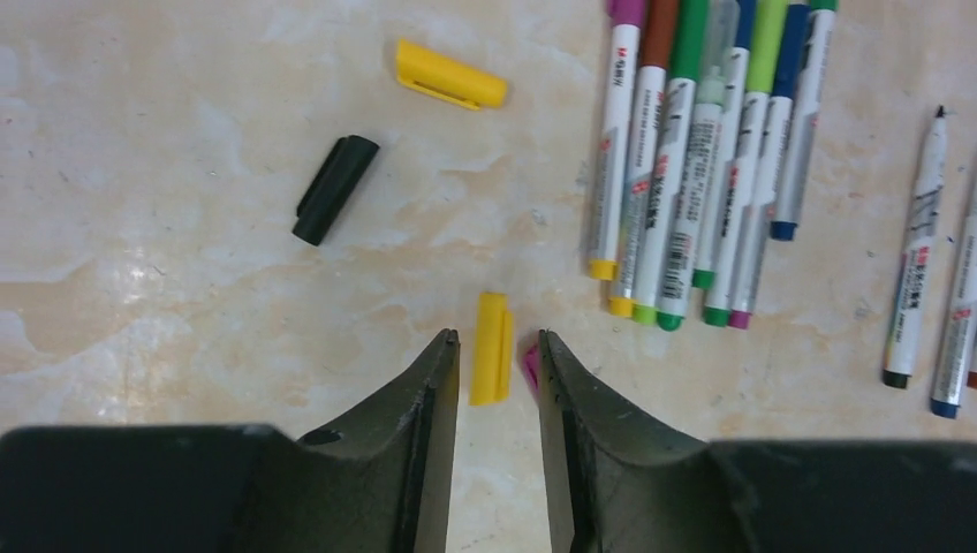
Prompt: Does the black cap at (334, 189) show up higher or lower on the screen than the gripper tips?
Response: higher

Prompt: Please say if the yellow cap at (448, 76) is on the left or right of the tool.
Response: left

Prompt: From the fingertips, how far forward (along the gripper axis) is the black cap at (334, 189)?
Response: 5.2 cm

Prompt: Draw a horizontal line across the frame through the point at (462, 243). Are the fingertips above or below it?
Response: below

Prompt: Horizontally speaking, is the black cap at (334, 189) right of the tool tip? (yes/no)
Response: no

